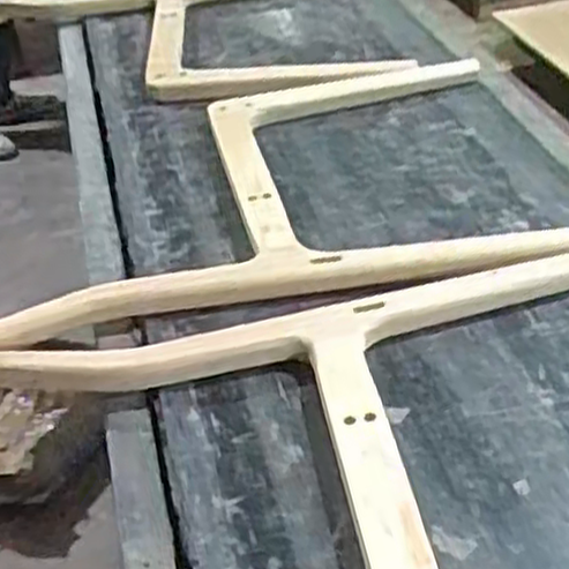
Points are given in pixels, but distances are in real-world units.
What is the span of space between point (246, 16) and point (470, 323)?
91.9 cm

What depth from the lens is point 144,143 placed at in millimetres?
1308

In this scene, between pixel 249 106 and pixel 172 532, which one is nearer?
pixel 172 532

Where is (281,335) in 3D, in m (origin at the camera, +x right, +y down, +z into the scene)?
(-0.003, 0.052, 0.911)

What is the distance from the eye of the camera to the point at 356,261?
3.314 ft

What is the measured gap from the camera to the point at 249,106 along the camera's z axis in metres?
1.341

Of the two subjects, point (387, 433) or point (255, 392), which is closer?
point (387, 433)

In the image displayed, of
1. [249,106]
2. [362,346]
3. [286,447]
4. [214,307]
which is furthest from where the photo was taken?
[249,106]

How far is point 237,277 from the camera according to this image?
100.9cm

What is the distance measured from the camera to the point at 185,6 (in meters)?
1.661

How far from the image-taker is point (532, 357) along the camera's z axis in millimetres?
899

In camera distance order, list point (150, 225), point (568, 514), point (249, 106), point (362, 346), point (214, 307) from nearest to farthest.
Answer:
point (568, 514), point (362, 346), point (214, 307), point (150, 225), point (249, 106)

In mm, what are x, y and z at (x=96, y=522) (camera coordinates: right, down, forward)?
(-357, 450, 1662)

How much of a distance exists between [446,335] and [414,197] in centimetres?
28.6

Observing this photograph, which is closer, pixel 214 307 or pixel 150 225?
pixel 214 307

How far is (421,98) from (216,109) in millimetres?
320

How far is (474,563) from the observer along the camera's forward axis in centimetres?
70.3

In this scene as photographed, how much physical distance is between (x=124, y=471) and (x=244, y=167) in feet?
1.770

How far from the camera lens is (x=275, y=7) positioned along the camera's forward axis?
1.712 meters

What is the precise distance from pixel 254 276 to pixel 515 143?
45.5cm

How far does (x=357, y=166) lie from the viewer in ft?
4.029

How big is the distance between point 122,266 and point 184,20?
0.664m

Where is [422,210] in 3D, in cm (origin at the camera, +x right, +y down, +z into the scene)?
(17.4, -9.2, 112.0)
